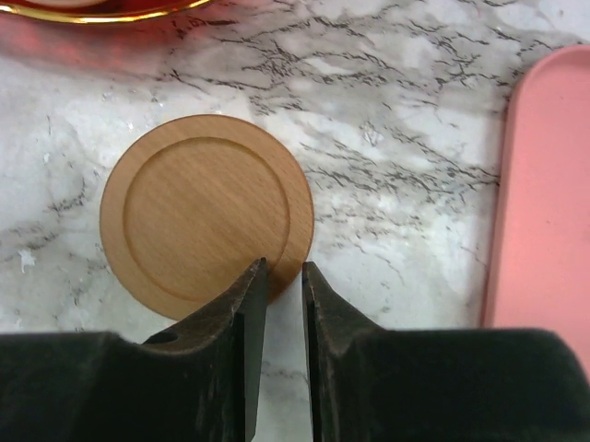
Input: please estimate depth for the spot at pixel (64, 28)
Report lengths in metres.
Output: 0.156
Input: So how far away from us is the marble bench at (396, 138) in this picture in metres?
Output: 0.169
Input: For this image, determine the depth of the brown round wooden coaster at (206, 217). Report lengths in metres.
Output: 0.157
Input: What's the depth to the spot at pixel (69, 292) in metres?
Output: 0.154
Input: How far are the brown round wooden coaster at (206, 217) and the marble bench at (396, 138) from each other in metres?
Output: 0.094
